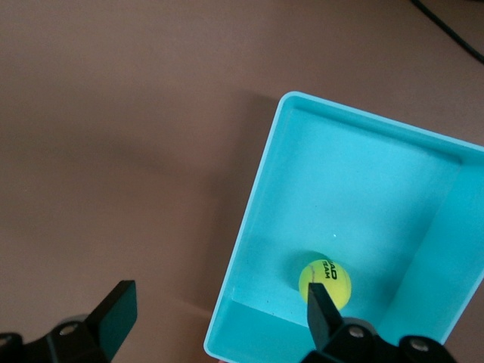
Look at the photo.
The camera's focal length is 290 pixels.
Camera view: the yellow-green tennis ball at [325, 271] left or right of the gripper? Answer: right
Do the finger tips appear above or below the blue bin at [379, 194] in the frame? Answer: The finger tips appear below the blue bin at [379, 194] in the frame.
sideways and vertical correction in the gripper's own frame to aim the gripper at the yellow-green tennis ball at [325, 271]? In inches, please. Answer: It's 4.5 in to the right and 2.9 in down in the gripper's frame.
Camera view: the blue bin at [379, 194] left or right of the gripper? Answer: right
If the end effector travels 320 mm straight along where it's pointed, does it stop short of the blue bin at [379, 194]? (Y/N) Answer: N
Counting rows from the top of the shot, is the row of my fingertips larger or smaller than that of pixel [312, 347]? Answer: The row number is smaller for the fingertips.
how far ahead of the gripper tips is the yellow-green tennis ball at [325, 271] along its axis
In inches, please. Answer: Close to 7.4 in.
